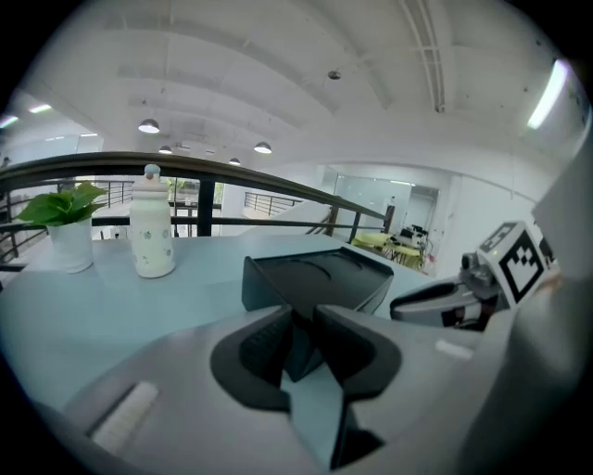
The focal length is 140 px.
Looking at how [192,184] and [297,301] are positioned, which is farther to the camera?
[192,184]

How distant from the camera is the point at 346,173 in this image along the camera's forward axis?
4913 mm

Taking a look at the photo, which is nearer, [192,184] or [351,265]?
[351,265]

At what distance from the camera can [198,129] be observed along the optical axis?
3.805 m

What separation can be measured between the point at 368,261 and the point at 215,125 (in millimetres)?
6331

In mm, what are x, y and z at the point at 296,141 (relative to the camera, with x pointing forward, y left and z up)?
(4369, 168, 3371)

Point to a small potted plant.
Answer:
(66, 218)

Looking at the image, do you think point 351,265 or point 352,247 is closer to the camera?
point 351,265

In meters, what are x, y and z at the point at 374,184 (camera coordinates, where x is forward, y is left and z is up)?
(4.462, -2.633, 1.878)

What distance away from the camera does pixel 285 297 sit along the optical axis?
12.9 centimetres

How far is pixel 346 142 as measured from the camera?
3.115 m

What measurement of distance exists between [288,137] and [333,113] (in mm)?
1996

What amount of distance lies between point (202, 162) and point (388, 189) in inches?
203.91

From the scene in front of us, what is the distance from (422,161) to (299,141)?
3749mm

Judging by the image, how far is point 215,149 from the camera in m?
4.796

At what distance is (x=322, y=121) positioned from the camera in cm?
351.4

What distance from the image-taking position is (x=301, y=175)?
14.394 ft

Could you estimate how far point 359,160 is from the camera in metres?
2.959

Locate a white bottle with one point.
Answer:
(153,228)
